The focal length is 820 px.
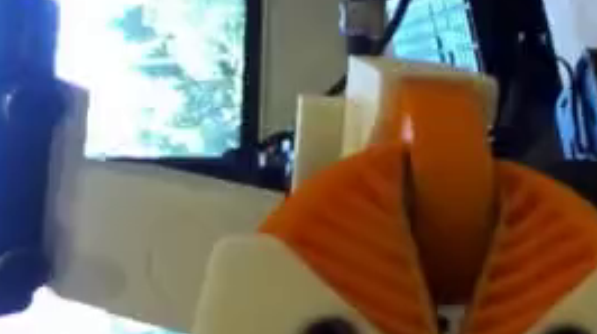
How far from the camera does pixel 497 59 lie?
0.761 m

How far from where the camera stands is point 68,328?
234.5 centimetres

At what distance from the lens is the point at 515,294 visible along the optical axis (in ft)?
0.412

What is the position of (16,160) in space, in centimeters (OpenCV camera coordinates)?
(-10.1, -0.3, 32.3)

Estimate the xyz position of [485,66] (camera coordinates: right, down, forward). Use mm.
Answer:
(174, -94, 747)

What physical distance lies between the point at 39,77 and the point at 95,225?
59 mm

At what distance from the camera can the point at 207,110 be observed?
2774 mm

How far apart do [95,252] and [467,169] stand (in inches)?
8.12

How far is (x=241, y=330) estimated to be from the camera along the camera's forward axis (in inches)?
4.69

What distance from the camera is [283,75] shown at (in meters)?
2.683

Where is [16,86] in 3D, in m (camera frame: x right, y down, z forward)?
(-0.100, -0.030, 0.317)

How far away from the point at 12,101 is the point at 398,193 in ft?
0.684

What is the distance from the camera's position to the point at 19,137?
322 mm

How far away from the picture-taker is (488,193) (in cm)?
15.2

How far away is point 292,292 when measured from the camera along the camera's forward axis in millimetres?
125
